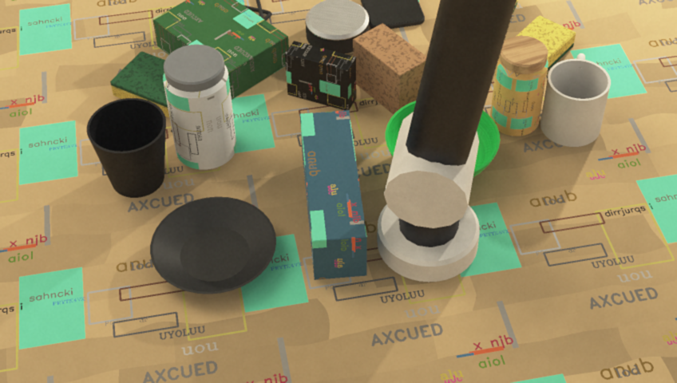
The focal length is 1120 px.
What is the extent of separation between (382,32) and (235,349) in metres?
0.465

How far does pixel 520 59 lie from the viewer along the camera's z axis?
1.303m

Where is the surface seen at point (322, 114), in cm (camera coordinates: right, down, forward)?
(-1.9, -9.1, 131.9)

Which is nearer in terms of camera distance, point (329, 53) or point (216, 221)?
point (216, 221)

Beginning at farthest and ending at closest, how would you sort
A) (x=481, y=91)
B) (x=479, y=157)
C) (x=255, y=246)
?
(x=479, y=157)
(x=255, y=246)
(x=481, y=91)

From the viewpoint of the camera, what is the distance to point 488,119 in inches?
52.94

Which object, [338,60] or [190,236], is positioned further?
[338,60]

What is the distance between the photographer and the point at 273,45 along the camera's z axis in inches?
56.54

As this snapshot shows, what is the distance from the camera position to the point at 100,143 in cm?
130.9

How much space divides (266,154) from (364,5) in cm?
30.6

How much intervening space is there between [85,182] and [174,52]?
198 millimetres

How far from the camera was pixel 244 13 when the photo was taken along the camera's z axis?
1480 millimetres

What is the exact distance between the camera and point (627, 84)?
1445mm

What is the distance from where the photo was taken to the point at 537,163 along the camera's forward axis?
1.354m

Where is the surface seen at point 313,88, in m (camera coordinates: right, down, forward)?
(-0.032, -0.131, 1.413)

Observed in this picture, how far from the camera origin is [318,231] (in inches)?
47.13

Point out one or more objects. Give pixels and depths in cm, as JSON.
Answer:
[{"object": "plate", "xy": [213, 245], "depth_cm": 127.0}]

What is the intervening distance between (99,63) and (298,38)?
0.883 ft
